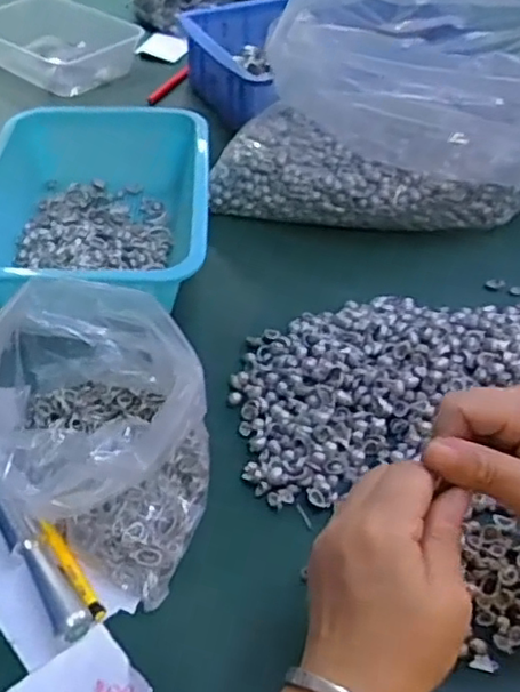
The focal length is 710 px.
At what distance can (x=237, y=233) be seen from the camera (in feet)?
2.118

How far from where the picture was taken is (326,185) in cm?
61.9

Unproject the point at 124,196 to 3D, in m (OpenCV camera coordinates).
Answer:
(-0.133, -0.146, 0.671)

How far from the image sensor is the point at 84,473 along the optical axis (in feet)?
1.259

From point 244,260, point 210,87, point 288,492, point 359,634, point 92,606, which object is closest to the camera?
point 359,634

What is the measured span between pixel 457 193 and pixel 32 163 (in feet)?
1.275

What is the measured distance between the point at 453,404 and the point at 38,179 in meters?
0.480

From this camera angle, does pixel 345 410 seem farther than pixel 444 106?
No

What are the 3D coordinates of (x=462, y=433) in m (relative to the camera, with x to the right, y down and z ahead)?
(0.092, 0.040, 0.351)

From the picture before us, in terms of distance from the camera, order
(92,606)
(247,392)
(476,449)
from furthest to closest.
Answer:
(247,392)
(92,606)
(476,449)

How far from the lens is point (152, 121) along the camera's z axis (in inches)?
26.00

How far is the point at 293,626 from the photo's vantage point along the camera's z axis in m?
0.405

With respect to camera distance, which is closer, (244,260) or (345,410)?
(345,410)

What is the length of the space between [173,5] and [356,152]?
441 mm

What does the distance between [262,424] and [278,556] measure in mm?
93

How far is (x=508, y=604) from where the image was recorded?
0.415 meters

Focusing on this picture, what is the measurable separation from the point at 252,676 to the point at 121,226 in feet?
1.293

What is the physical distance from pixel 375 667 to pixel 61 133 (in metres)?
0.544

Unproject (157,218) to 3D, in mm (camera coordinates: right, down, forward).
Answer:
(-96, -118, 642)

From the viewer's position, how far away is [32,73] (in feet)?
2.763

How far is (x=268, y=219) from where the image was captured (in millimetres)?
655

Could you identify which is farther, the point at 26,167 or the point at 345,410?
the point at 26,167

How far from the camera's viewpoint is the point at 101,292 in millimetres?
432
